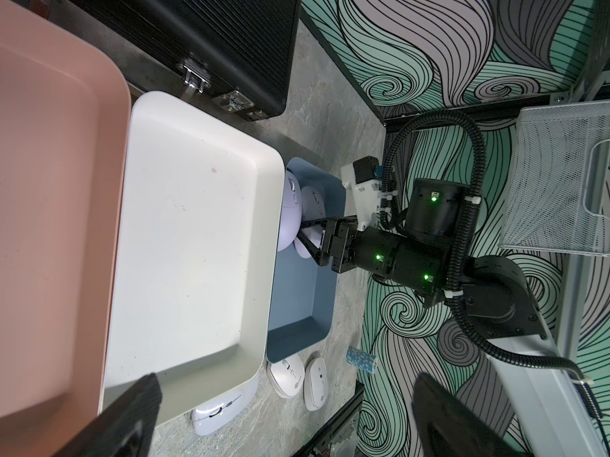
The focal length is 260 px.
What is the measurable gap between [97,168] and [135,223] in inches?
2.06

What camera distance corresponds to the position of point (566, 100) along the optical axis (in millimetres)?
601

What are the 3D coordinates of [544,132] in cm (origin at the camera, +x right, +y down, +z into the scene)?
(48.6, -18.4, 58.0)

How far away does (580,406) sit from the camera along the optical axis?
268 mm

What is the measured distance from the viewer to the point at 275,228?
0.34 m

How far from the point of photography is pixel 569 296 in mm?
576

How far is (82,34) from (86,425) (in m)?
0.28

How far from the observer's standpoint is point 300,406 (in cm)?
50.2

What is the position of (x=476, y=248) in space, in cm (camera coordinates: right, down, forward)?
(42.2, 4.8, 68.3)

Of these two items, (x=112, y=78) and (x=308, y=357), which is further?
(x=308, y=357)

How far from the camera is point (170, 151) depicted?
0.819 ft

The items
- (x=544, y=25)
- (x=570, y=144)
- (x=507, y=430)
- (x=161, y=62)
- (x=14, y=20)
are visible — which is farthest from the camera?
(x=507, y=430)

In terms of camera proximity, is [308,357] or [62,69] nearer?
[62,69]

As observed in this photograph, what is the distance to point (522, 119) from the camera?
59.6cm

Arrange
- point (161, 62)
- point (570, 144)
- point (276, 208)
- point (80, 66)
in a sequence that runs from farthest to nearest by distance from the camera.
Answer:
point (570, 144) > point (276, 208) > point (161, 62) > point (80, 66)

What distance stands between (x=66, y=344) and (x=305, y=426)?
19.02 inches

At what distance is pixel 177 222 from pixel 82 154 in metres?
0.10

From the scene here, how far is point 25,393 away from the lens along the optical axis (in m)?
0.17

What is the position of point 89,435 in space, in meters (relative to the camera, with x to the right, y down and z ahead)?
(-0.055, 0.049, 0.061)

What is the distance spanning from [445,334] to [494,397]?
15.3 cm

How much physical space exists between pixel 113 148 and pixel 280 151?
0.23 m

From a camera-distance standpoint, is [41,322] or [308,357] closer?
[41,322]

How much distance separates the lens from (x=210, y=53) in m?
0.22
